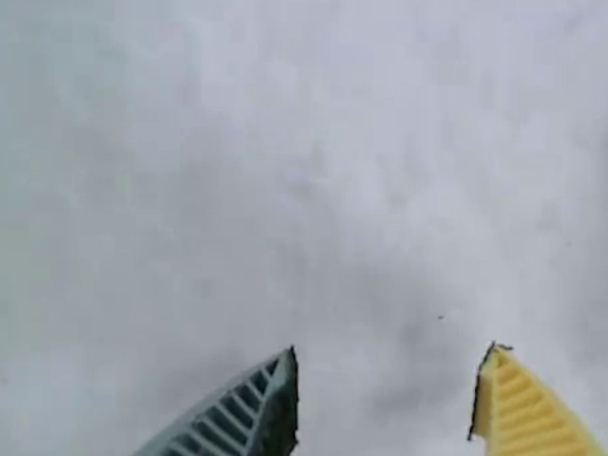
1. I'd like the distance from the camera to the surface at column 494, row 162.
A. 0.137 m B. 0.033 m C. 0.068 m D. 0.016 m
A.
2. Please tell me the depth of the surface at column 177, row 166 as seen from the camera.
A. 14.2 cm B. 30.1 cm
A.
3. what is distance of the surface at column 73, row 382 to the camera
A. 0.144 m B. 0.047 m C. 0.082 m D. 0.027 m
A.
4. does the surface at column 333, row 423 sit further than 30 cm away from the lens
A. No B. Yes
A.
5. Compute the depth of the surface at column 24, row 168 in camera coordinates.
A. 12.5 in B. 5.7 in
B.
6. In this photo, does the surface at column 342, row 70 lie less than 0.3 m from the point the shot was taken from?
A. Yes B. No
A.
